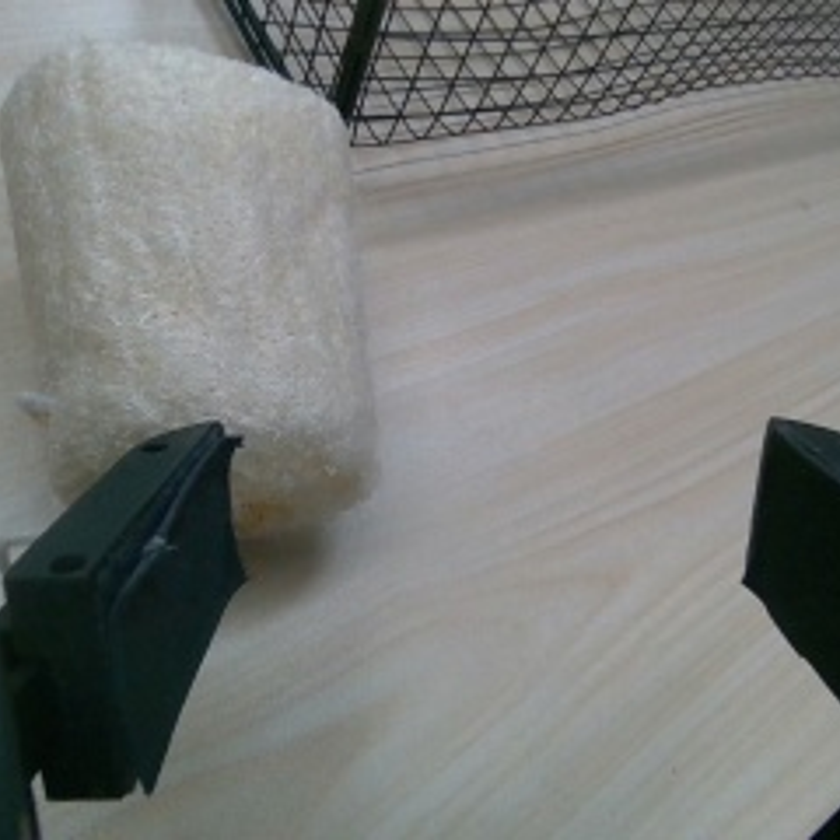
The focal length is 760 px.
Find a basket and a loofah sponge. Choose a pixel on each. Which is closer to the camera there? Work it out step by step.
Basket: pixel (432, 68), depth: about 25.1 cm
Loofah sponge: pixel (176, 155), depth: about 12.3 cm
Comparison: 12.3 < 25.1
Answer: loofah sponge
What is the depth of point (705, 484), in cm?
21.1
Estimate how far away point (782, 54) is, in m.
0.335
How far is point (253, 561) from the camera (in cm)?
16.2
